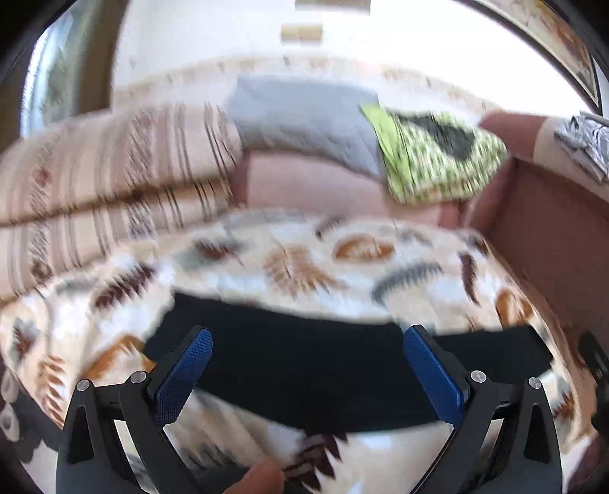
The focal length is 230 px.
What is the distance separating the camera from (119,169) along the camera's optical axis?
1.216 ft

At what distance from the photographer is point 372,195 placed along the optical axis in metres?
0.65

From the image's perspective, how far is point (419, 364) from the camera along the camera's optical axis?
0.300 ft

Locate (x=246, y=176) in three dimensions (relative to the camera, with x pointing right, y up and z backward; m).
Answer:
(-0.188, 0.257, -0.681)

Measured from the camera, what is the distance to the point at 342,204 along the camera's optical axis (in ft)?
2.21

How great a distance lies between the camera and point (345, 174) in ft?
2.07

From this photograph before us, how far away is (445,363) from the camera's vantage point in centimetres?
7.4

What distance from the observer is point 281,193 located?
68.7cm

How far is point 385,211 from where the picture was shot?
661 millimetres

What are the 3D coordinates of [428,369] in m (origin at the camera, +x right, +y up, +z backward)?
(0.052, -0.047, -0.082)

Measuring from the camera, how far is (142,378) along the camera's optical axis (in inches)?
2.44

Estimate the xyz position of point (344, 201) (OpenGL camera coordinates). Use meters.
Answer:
(0.110, 0.167, -0.669)
